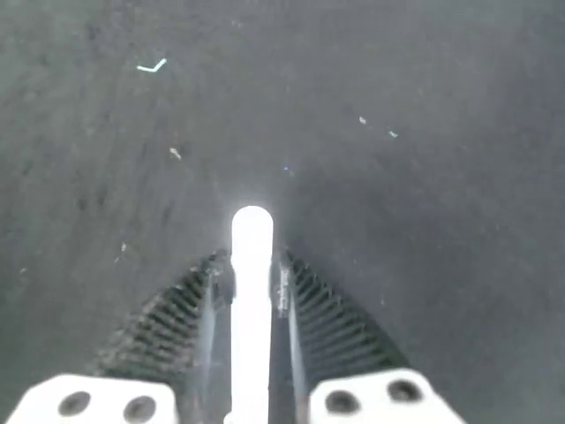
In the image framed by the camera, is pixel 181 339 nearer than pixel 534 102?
Yes

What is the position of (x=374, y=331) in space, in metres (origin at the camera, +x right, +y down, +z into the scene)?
(0.023, 0.030, 0.094)

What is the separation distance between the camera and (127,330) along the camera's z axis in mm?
91

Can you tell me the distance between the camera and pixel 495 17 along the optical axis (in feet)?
0.412

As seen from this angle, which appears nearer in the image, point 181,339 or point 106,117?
point 181,339

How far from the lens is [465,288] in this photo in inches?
6.20

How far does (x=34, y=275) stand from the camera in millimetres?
147

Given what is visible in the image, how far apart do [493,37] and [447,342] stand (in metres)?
0.115

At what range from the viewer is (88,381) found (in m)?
0.077

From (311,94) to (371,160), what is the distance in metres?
0.031

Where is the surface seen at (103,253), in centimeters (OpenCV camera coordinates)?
(-6.3, 1.7, 14.7)

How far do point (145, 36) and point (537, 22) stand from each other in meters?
0.123

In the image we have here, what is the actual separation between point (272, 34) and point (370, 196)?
6.4cm

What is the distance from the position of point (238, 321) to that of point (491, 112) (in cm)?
11.1

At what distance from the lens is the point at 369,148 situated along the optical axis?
0.138m

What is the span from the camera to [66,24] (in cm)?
12.2

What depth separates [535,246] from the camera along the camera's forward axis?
153 millimetres

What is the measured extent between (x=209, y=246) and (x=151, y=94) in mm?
56

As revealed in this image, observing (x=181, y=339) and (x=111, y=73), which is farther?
(x=111, y=73)

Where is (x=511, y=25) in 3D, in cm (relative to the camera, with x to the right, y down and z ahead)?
(7.4, -5.7, 12.6)

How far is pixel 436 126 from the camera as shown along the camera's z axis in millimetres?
137
